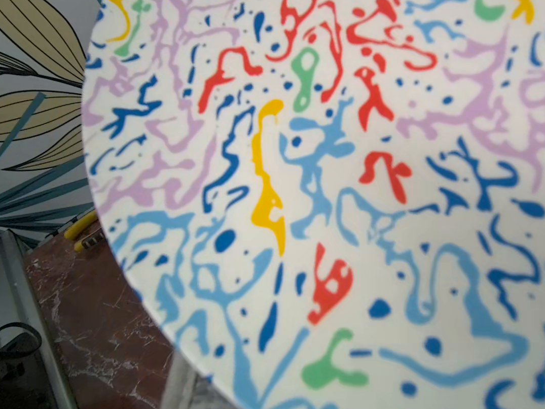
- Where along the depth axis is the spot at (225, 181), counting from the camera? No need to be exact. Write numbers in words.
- Nine centimetres.
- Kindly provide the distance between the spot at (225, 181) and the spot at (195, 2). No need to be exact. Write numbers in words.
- Seven centimetres.
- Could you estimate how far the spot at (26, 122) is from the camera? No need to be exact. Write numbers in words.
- Fifty-four centimetres.
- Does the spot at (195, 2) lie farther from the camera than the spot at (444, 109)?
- Yes.
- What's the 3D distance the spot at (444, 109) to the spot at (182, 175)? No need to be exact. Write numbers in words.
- Seven centimetres.
